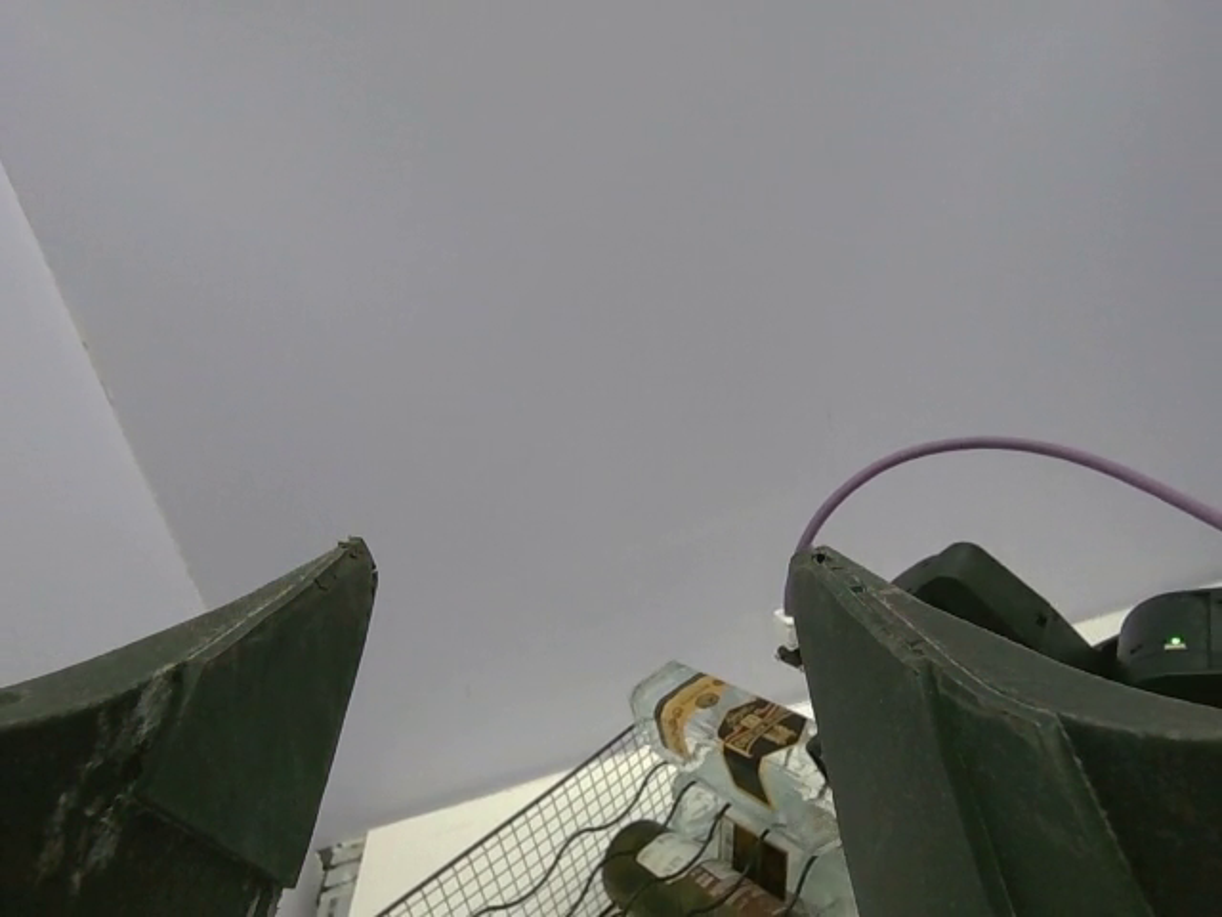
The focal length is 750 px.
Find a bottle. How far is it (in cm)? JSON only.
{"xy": [728, 736], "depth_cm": 55.3}
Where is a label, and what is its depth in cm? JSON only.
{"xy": [697, 692], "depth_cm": 60.5}
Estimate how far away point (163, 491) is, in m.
0.698
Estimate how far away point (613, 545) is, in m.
0.780
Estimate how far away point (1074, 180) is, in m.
0.745
